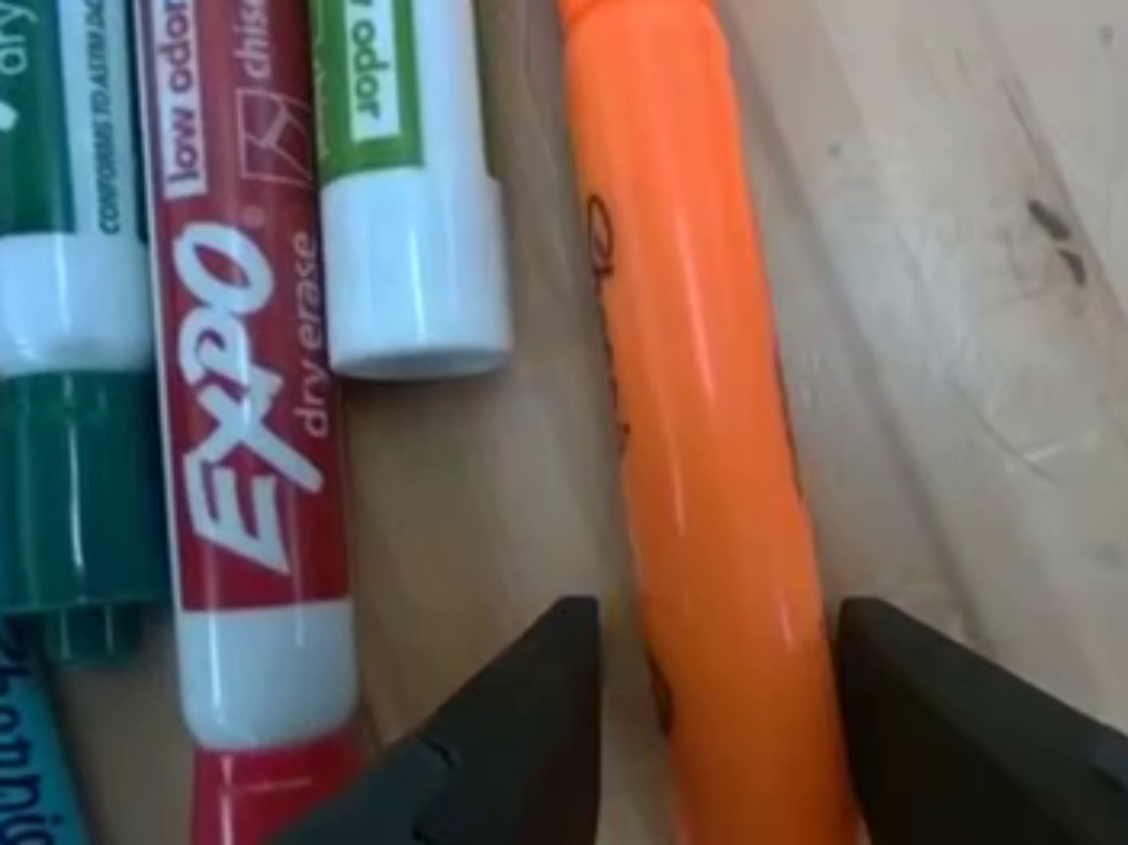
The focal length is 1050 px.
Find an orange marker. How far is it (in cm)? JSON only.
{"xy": [721, 525], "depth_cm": 9.4}
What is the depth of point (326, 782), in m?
0.099
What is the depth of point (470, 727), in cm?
7.5
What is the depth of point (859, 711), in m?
0.096
